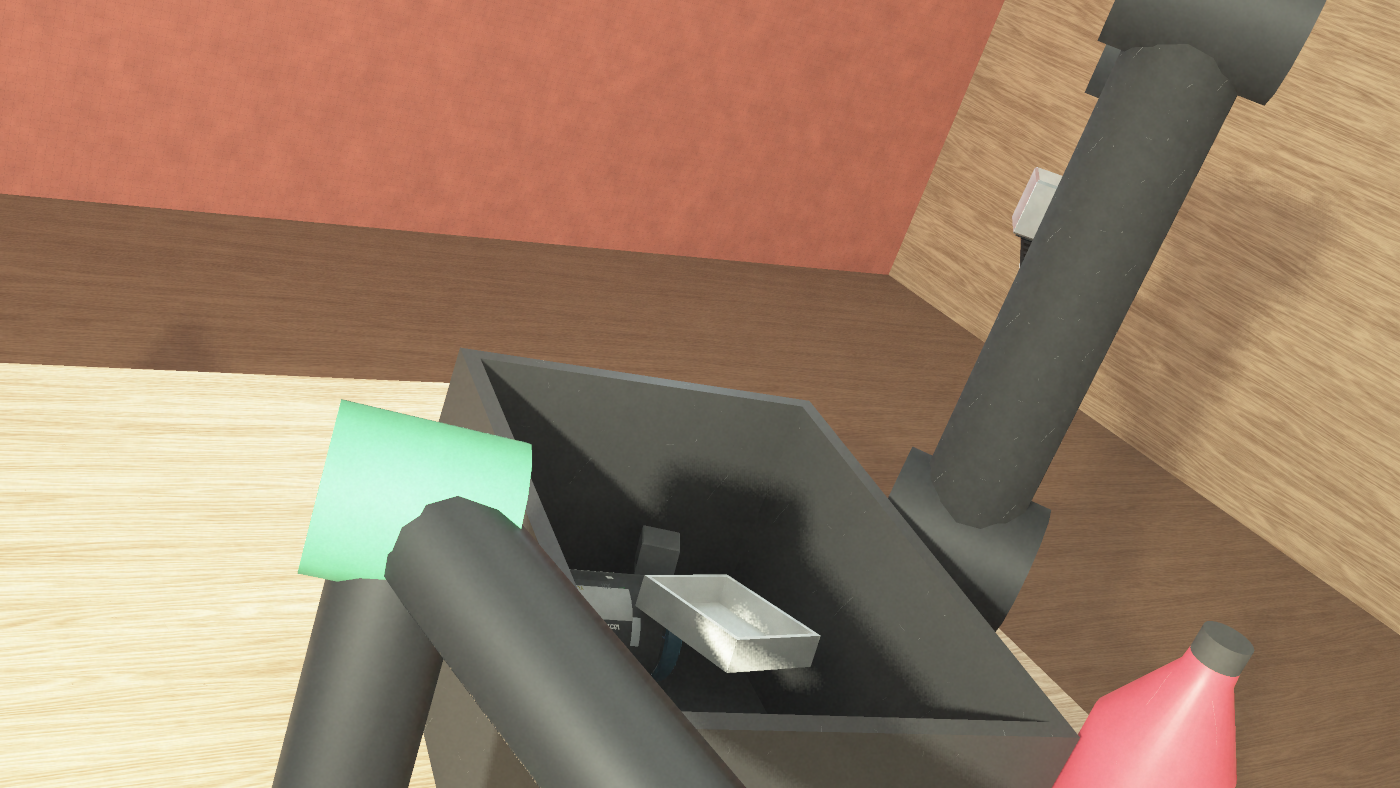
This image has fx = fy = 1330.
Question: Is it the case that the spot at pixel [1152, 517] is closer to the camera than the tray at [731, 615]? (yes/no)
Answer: no

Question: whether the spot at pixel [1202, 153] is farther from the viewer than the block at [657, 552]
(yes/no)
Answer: no

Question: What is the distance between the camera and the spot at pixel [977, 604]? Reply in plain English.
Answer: The distance from the camera to the spot at pixel [977, 604] is 100.8 centimeters.

